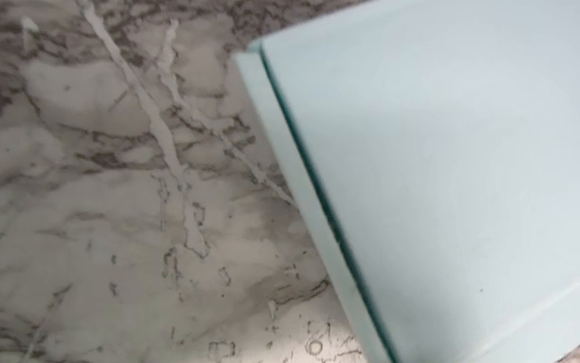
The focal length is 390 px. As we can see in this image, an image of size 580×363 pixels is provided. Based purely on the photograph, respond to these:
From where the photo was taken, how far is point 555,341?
0.114 meters

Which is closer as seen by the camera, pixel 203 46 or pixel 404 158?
pixel 404 158

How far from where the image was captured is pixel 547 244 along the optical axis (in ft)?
0.362

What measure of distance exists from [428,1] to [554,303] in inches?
3.90

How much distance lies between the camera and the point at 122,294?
0.148 metres

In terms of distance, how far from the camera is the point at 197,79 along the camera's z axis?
0.157 meters

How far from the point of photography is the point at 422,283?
10.9 cm

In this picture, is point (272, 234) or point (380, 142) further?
point (272, 234)

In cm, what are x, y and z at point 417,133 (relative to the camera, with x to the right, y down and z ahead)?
(3.9, -1.4, 11.4)

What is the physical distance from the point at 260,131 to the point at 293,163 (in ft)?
0.150

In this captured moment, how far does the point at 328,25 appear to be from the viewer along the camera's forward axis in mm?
118

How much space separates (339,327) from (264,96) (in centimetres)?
8.5

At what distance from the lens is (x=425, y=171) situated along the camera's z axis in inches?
4.45

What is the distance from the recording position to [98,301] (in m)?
0.148

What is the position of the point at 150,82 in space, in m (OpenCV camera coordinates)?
(-0.044, -0.030, 0.156)

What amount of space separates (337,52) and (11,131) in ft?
0.348

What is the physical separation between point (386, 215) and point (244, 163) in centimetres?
6.2

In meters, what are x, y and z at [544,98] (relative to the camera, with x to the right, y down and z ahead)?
(0.084, -0.027, 0.117)

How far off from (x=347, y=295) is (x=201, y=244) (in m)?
0.063

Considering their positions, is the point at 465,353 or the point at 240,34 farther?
the point at 240,34

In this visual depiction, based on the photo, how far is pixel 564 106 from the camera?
0.384ft
